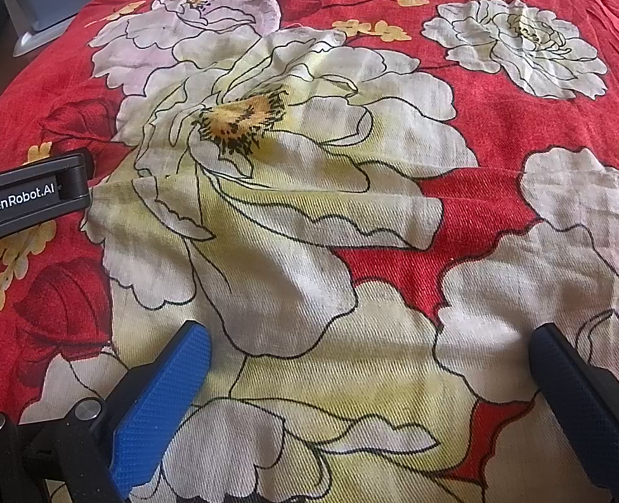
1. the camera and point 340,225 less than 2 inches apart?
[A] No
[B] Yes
[A]
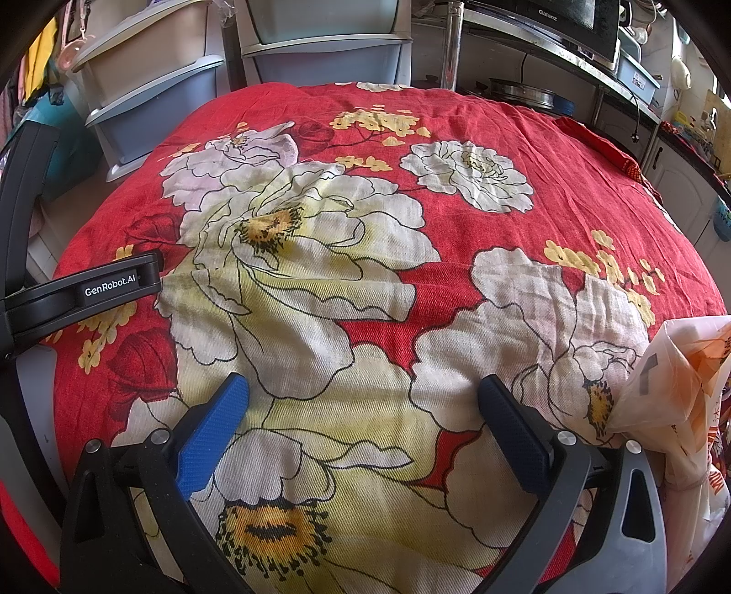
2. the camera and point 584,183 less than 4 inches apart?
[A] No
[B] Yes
[A]
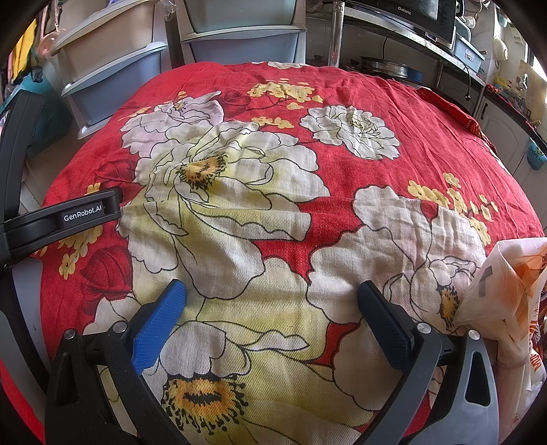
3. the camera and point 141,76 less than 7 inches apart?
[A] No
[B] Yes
[A]
